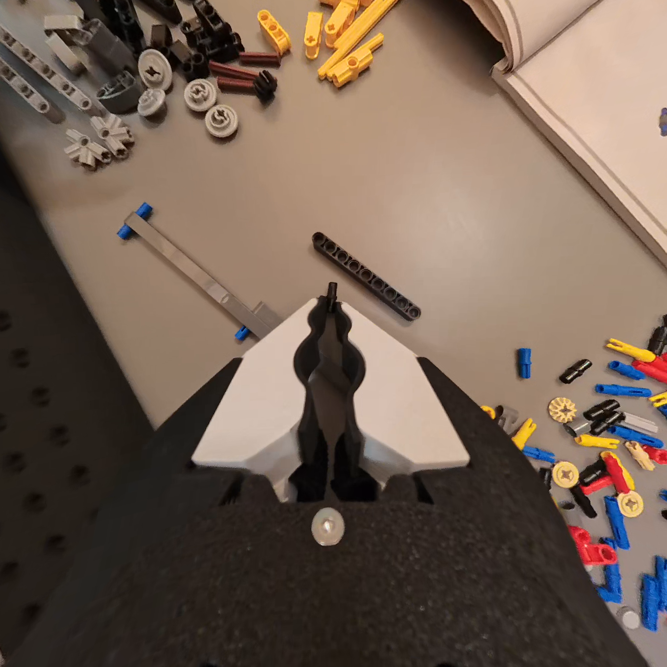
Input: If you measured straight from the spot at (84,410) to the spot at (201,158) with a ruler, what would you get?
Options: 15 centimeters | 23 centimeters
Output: 15 centimeters
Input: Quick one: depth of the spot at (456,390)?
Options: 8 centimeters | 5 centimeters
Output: 8 centimeters
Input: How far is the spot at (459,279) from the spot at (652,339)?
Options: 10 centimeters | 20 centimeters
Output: 10 centimeters
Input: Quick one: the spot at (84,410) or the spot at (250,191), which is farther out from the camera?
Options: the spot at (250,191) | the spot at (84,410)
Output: the spot at (250,191)
